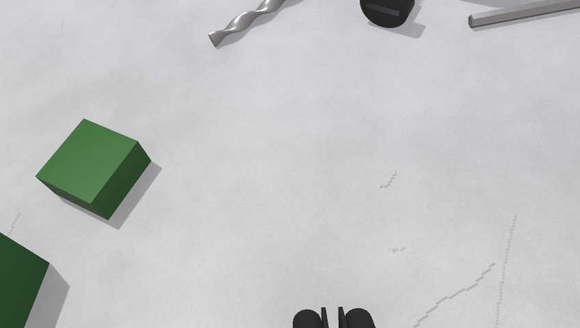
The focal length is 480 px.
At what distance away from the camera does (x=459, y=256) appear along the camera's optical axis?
164mm

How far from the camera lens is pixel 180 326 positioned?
6.41 inches

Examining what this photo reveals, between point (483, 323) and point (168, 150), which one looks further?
point (168, 150)

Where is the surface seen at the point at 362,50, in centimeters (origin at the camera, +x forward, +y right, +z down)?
(21.6, 3.3, -5.1)

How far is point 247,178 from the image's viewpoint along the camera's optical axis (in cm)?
18.9

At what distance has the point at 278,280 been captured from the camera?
0.548 feet

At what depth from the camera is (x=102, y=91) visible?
8.71 inches

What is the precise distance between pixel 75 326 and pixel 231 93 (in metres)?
0.109

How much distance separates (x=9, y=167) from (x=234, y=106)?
0.099m

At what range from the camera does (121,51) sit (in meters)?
0.233

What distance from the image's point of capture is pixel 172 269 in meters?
0.173

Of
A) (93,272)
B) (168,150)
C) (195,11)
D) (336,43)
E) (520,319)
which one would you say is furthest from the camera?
(195,11)

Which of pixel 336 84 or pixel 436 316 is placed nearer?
pixel 436 316

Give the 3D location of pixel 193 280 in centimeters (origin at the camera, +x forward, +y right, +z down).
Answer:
(17.0, -3.4, 4.1)

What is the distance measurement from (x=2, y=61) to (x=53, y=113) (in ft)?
0.162

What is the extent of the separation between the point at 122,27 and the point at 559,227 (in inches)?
8.36

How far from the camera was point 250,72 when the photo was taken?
0.217 meters
